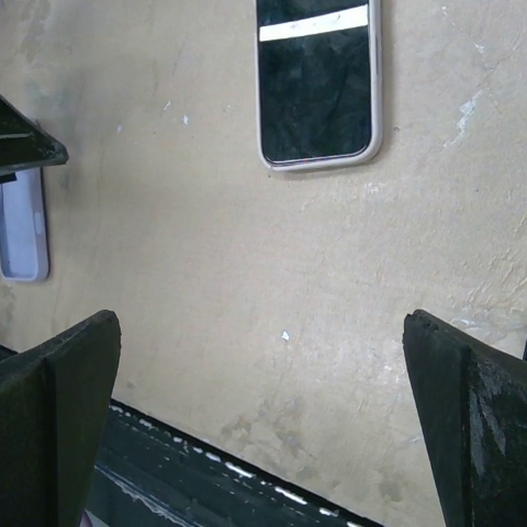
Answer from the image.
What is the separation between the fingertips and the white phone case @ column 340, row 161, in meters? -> 0.138m.
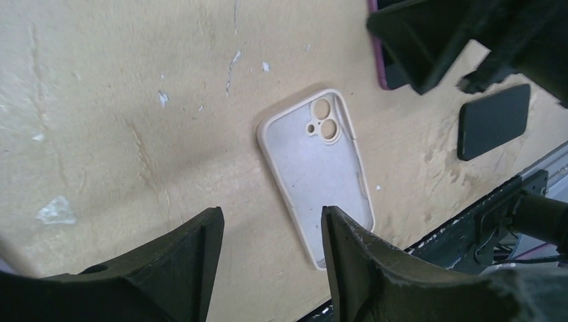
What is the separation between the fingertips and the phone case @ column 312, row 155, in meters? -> 0.094m.
